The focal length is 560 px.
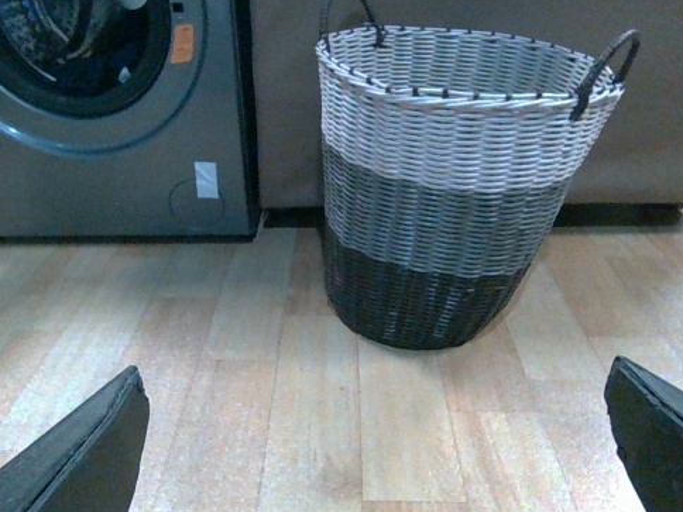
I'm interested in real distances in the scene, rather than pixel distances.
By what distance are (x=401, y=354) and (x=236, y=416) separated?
0.277 metres

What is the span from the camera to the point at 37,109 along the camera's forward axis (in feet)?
3.215

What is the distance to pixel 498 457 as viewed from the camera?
731 millimetres

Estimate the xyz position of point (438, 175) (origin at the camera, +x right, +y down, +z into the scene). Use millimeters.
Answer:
(124, -104, 733)

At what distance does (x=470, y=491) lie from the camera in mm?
684

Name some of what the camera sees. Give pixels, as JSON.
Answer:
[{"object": "washing machine", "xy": [91, 174]}]

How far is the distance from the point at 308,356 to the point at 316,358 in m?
0.015

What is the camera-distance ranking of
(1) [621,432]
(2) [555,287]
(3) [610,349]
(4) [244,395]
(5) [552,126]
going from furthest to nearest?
(2) [555,287] > (3) [610,349] > (4) [244,395] > (5) [552,126] > (1) [621,432]

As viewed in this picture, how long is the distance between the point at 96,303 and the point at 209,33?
0.512 meters

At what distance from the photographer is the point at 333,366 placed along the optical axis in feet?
2.869

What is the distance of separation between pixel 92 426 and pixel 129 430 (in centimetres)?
1.0

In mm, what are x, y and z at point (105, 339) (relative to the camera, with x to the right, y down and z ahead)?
(-392, 138, 913)

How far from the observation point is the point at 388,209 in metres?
0.772

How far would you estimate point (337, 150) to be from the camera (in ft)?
2.463

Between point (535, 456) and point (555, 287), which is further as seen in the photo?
point (555, 287)

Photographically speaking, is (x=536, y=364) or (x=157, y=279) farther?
(x=157, y=279)

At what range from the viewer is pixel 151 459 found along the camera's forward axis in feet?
2.333

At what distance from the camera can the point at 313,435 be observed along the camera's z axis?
0.759 m
